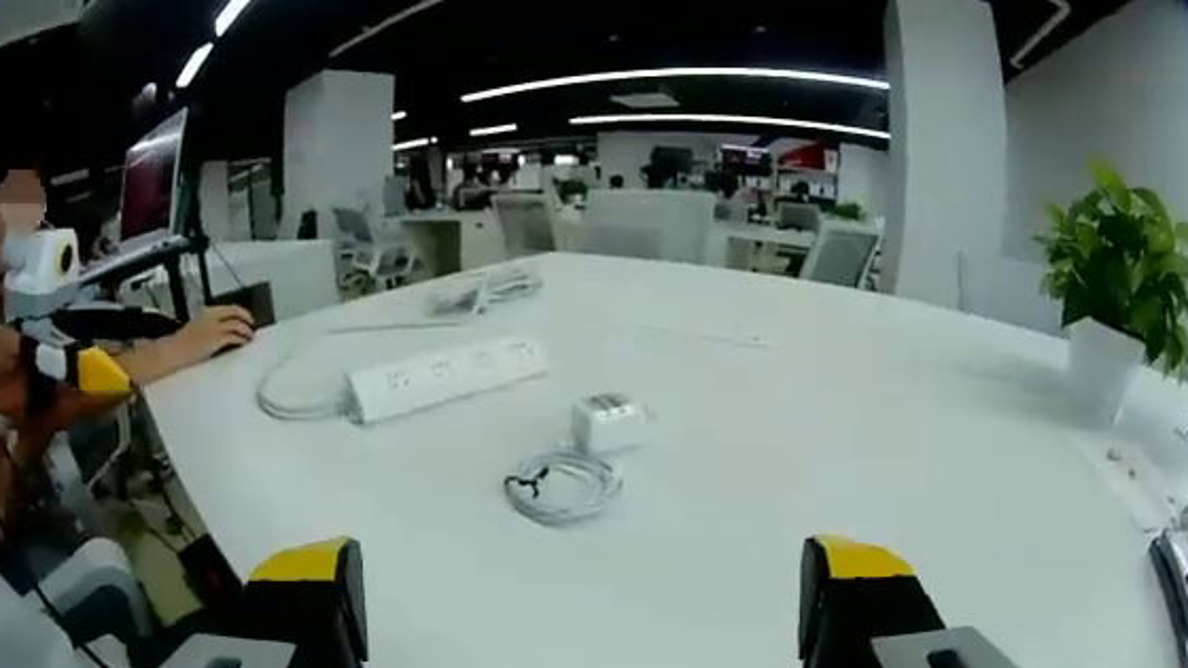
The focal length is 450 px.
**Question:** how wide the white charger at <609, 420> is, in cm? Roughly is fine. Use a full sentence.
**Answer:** To grasp the white charger at <609, 420>, the gripper must open about 6 centimetres.

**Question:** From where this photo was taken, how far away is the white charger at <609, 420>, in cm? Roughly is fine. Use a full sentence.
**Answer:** The camera sees the white charger at <609, 420> at a depth of 32 centimetres.

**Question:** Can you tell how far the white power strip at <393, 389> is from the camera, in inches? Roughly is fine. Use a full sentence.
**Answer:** The range from the camera to the white power strip at <393, 389> is 15 inches.

